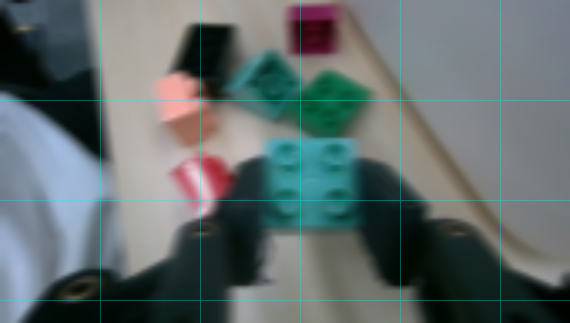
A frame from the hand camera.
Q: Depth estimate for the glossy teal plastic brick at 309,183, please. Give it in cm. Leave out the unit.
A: 10.4
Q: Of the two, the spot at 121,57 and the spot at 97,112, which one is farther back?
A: spot at 97,112
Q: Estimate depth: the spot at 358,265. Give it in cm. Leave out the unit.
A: 15.1
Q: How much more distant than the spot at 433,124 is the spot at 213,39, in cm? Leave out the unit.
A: 3.5
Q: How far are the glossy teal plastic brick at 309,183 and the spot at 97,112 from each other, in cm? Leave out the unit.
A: 27.0
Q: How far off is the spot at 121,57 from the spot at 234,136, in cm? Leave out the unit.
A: 12.1
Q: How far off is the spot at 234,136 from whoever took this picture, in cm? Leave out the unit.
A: 18.9
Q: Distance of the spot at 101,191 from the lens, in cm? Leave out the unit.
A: 21.0
